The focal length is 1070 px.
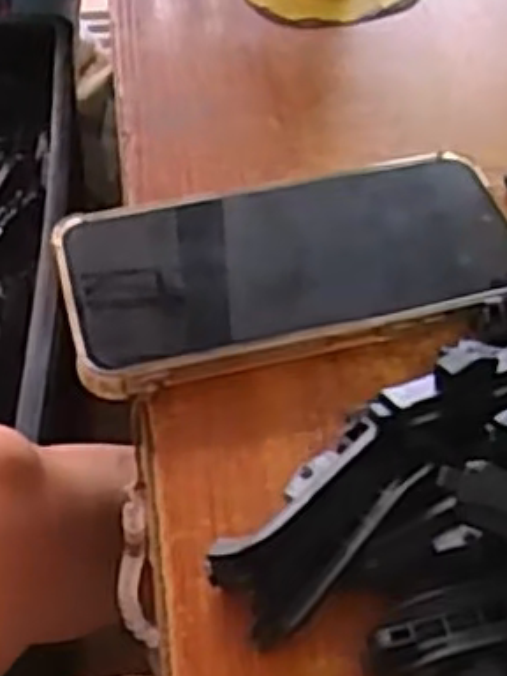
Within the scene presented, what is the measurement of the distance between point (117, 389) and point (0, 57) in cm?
74.2

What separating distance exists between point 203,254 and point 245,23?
174 mm

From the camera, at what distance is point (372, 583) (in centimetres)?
30.4

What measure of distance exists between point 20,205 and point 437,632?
688 mm

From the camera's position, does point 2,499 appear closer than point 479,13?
Yes

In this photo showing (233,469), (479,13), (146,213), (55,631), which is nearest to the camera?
(233,469)

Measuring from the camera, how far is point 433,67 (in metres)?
0.493

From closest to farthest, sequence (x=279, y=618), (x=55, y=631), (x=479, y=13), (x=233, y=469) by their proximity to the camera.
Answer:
(x=279, y=618), (x=233, y=469), (x=55, y=631), (x=479, y=13)

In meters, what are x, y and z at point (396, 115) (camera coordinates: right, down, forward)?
(0.064, -0.100, 0.472)

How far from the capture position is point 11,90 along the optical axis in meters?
1.008

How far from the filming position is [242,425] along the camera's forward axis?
353mm

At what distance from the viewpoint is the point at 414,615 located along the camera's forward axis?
0.295 m

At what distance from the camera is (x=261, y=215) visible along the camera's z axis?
1.323ft

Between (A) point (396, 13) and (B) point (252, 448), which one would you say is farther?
(A) point (396, 13)

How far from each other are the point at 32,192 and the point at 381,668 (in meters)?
0.691

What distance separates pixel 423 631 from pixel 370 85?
27.7cm

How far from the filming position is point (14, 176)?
93.1 cm

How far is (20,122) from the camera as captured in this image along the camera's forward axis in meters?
0.997

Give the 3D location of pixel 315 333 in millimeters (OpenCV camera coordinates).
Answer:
(22, -2, 368)

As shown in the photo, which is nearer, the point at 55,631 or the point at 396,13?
the point at 55,631

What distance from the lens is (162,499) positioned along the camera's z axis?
334 mm

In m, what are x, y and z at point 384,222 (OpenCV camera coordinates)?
(0.050, -0.044, 0.401)

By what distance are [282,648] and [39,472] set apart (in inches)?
7.46
